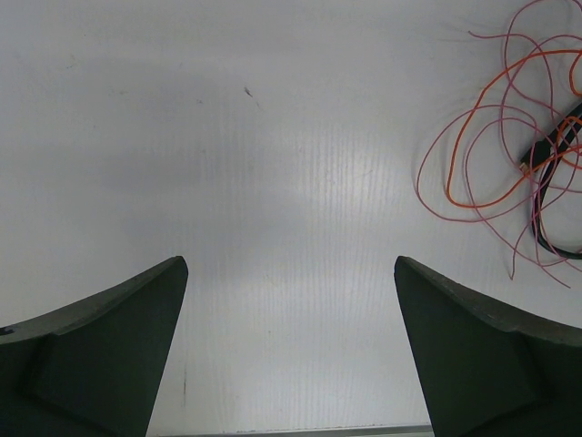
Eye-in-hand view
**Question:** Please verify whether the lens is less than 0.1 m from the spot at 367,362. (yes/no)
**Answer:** No

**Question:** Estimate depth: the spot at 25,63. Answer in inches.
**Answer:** 9 in

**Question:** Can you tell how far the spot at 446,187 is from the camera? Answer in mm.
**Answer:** 271 mm

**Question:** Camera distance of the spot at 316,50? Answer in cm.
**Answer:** 24 cm

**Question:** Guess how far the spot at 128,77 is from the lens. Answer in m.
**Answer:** 0.24 m

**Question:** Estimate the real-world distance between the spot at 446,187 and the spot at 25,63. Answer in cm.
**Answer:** 31 cm

